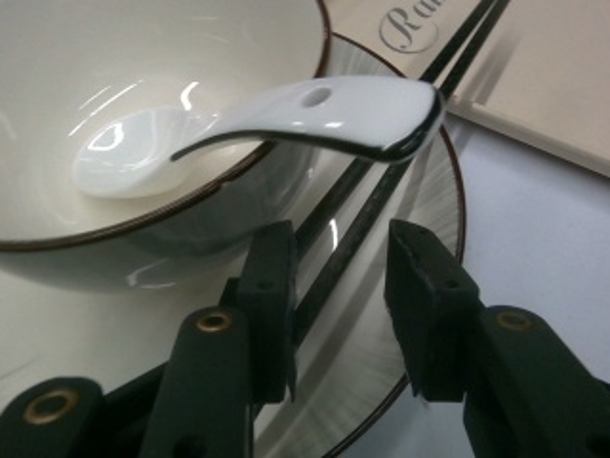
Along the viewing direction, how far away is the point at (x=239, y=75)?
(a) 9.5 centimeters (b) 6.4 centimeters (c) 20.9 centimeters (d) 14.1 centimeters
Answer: d
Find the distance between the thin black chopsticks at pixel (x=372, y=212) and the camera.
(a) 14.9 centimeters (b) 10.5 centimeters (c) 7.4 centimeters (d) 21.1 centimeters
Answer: a
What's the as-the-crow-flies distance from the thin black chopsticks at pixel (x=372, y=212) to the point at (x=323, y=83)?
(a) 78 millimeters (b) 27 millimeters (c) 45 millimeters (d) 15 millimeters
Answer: a
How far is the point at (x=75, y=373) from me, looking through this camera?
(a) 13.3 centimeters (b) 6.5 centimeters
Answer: a
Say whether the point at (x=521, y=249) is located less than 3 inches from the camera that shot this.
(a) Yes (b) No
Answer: b
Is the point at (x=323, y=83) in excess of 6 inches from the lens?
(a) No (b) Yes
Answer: a
